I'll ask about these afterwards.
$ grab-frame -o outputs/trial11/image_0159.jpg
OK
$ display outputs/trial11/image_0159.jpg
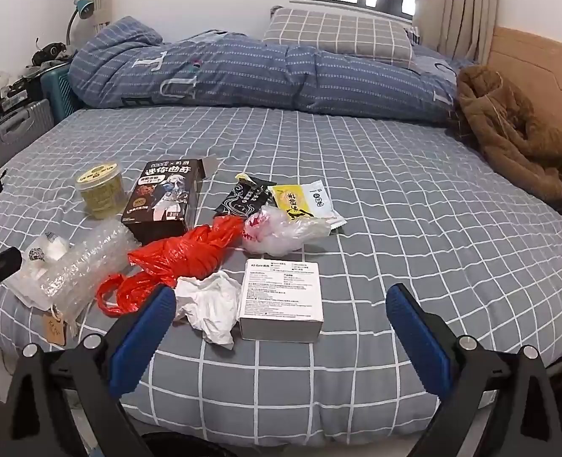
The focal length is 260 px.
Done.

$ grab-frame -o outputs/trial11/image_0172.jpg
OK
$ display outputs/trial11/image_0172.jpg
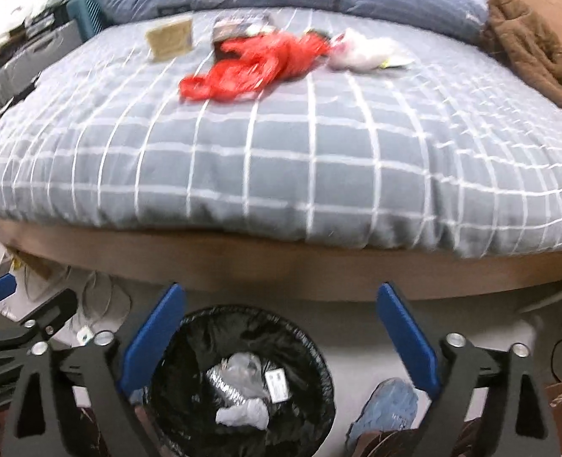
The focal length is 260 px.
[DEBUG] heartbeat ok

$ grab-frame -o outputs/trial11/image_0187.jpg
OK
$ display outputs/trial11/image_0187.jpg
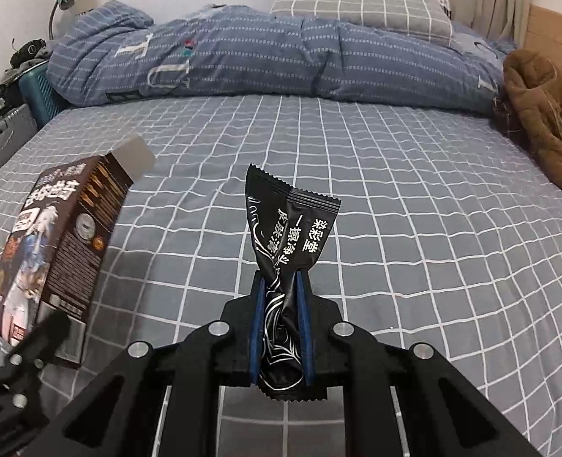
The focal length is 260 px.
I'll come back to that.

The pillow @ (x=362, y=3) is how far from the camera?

about 0.57 m

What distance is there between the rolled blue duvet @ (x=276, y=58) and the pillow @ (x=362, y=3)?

about 0.41 m

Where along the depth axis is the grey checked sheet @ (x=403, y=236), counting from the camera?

about 0.28 m

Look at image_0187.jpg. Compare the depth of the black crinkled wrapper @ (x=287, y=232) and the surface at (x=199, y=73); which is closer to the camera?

the black crinkled wrapper @ (x=287, y=232)

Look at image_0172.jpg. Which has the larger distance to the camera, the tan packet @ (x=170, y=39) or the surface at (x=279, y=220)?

the tan packet @ (x=170, y=39)

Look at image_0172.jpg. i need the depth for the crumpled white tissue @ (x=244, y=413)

about 0.44 m

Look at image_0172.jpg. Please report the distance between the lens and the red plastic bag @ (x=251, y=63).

about 0.22 m

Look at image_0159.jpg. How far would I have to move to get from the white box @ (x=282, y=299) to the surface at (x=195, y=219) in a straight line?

about 0.20 m

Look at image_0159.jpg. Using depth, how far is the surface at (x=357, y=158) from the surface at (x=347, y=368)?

about 0.46 m

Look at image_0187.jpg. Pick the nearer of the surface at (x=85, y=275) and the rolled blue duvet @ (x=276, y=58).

the surface at (x=85, y=275)

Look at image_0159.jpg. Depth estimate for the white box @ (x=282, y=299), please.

about 0.22 m

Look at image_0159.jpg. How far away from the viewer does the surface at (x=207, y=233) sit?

about 0.29 m

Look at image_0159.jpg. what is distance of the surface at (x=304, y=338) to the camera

about 0.22 m

